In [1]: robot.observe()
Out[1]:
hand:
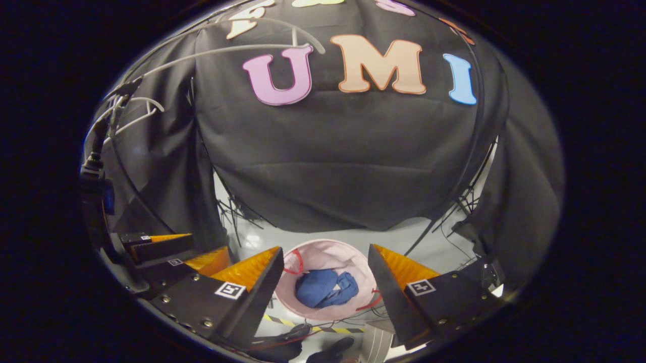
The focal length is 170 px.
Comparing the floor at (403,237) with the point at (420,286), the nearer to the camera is the point at (420,286).
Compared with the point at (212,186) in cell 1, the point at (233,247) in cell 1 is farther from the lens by 0.215 m.
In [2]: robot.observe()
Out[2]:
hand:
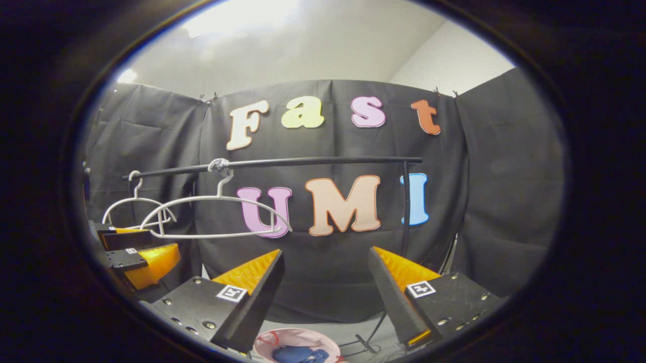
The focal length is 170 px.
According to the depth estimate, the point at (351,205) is 0.731 m from the camera.
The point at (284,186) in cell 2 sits 0.759 m from the camera.
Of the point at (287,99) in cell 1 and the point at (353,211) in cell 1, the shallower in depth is the point at (287,99) in cell 1.
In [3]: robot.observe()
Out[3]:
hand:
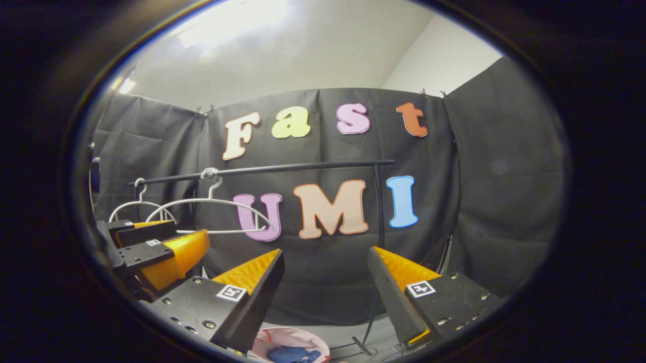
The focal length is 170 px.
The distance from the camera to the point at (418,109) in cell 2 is 0.745 m.
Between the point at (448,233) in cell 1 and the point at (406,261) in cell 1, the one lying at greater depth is the point at (448,233) in cell 1.
